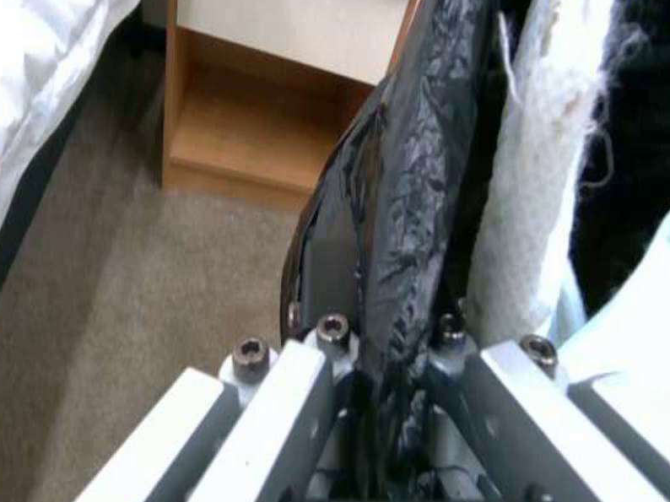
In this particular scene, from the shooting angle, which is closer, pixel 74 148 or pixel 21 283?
pixel 21 283

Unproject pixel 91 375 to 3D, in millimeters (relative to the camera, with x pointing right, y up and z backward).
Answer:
(-355, -136, -590)

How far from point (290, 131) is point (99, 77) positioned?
0.448 metres

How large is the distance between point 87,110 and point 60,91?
1.955 feet

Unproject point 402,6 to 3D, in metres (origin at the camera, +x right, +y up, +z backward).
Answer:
(0.107, 0.297, -0.654)

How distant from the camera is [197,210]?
81.1cm

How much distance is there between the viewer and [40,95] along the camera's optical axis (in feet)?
1.040

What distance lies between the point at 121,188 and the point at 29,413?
0.348 metres

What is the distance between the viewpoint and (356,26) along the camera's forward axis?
66.7 cm

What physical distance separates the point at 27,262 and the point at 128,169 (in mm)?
230

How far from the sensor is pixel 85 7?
1.175 feet

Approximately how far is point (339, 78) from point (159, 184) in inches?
18.23

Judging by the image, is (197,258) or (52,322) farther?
(197,258)

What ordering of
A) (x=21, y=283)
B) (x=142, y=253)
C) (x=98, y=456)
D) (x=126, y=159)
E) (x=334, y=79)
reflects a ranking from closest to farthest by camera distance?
(x=98, y=456), (x=21, y=283), (x=142, y=253), (x=126, y=159), (x=334, y=79)

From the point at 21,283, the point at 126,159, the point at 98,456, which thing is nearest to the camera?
the point at 98,456

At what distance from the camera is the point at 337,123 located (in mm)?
988

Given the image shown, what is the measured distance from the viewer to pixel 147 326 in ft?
2.157

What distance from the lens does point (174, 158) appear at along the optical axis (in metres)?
0.781

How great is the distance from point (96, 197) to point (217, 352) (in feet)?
1.071

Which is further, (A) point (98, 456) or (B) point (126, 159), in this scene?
(B) point (126, 159)

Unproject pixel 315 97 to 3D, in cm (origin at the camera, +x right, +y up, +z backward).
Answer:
(-5.2, 29.1, -102.6)

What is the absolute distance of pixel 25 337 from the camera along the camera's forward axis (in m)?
0.583

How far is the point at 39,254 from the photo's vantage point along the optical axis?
0.654 m
